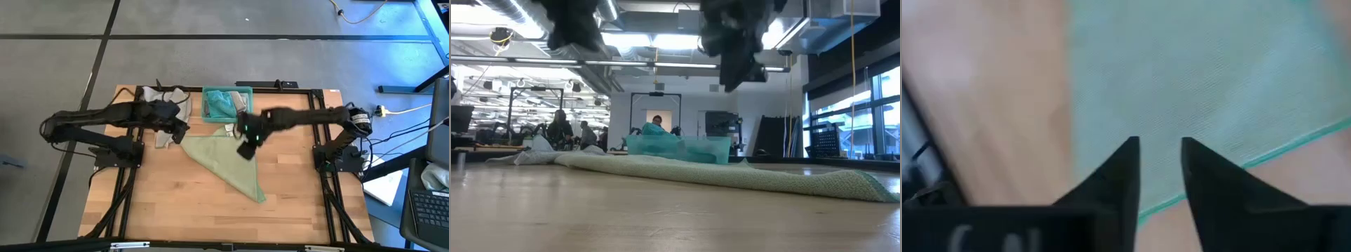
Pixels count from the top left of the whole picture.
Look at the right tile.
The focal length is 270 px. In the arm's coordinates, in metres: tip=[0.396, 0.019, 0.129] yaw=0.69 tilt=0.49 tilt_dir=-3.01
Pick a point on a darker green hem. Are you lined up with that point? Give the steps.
Darker green hem: at (1302, 142)
Where the gripper would land: (1213, 111)
Gap right in the image: about 0.069 m
Gap up in the image: about -0.022 m
Image right, in the arm's axes = (cos(yaw), sin(yaw)) = (cos(0.69), sin(0.69)) = (0.771, 0.637)
Image up, in the arm's axes = (-sin(yaw), cos(yaw)) = (-0.637, 0.771)
Move = gap right * image right + gap up * image up = 0.069 * (0.771, 0.637) + (-0.022) * (-0.637, 0.771) = (0.067, 0.027) m
New position = tip + move = (0.396, 0.019) + (0.067, 0.027) = (0.463, 0.046) m
Distance to move = sqrt(0.067^2 + 0.027^2) = 0.072 m
Lined up (within 0.02 m)? 0.072 >= 0.02, so no
